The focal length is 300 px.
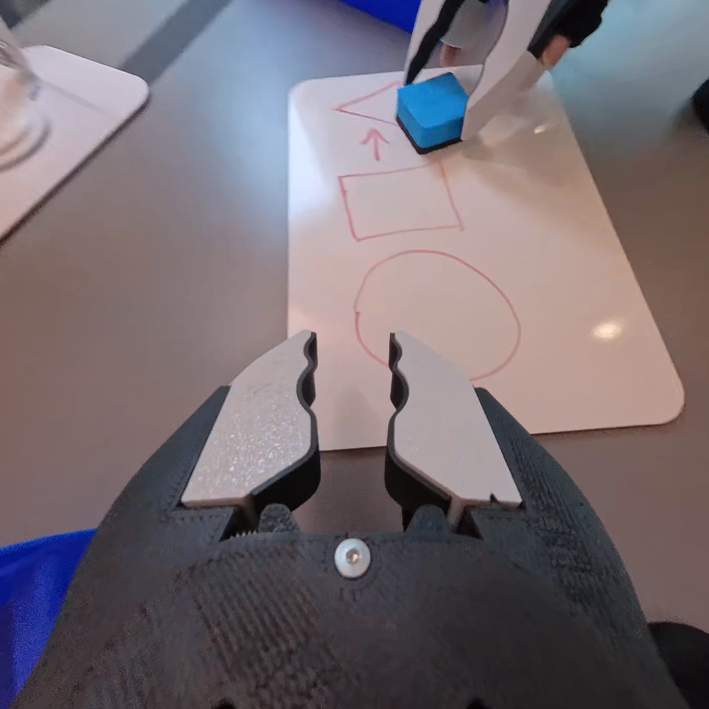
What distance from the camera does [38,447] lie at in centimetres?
17.8

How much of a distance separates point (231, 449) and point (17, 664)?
0.623 feet

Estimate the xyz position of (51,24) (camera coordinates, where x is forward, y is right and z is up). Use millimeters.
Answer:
(319, -325, 354)

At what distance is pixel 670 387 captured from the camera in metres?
0.18

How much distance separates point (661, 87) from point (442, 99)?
8.11 inches

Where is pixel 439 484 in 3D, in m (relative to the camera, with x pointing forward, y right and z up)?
(0.066, 0.019, -0.029)

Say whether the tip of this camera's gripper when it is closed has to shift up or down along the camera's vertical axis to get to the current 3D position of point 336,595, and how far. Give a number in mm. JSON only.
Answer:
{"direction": "down", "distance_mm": 46}

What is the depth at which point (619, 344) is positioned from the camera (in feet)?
0.62

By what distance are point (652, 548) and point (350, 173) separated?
305 millimetres

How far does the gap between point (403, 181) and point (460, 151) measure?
2.23 inches

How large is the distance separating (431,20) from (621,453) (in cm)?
31.3

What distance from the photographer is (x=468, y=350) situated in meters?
0.19

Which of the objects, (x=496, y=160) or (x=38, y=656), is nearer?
(x=38, y=656)

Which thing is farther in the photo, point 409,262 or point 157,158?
point 157,158

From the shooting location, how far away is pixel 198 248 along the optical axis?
0.22 m

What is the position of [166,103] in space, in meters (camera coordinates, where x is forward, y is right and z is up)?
(0.274, -0.173, 0.231)

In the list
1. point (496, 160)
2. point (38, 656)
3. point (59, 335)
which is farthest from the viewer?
point (496, 160)

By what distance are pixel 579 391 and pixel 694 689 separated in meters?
0.13

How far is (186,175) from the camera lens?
9.66 inches

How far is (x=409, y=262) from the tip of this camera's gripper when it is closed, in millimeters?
97

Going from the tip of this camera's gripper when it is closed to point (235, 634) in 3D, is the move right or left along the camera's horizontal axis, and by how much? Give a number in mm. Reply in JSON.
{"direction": "left", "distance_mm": 16}

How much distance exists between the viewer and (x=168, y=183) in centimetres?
24.3

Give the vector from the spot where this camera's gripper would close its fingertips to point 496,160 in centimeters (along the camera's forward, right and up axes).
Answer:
(9.5, 11.5, 14.7)

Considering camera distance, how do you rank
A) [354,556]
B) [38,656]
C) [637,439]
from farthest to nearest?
[637,439] → [38,656] → [354,556]

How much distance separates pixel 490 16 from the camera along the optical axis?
0.904 feet

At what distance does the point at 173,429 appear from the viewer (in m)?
0.18

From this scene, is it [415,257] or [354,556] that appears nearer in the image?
[354,556]
